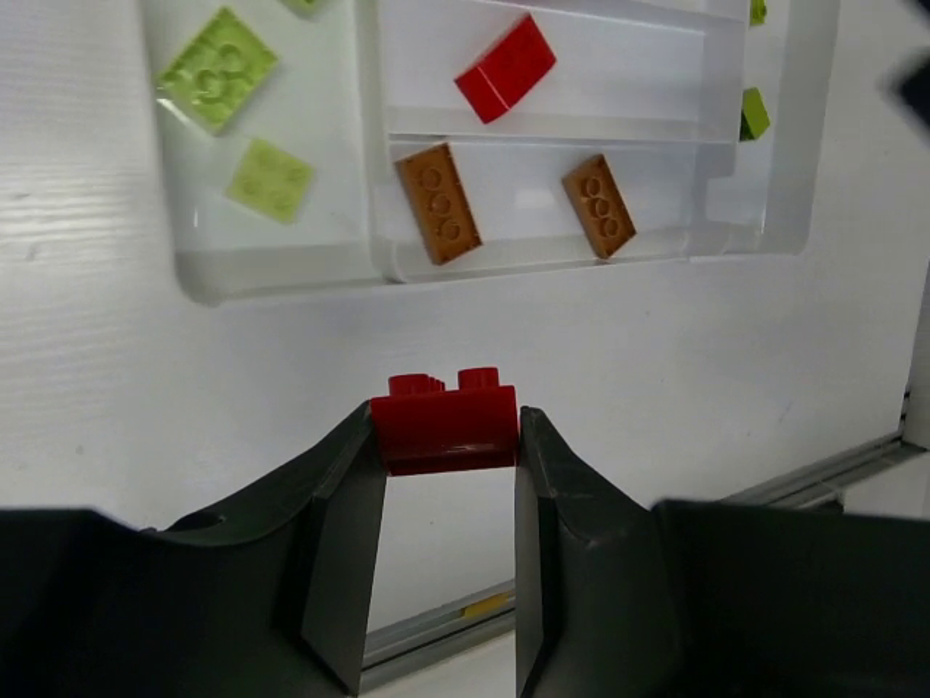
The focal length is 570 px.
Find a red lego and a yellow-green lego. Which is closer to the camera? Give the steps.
Red lego: pixel (518, 61), depth: about 33.4 cm
Yellow-green lego: pixel (224, 64), depth: about 26.2 cm
Comparison: 26.2 < 33.4
Answer: yellow-green lego
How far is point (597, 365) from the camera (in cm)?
43.8
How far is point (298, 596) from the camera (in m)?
0.07
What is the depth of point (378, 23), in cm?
30.4
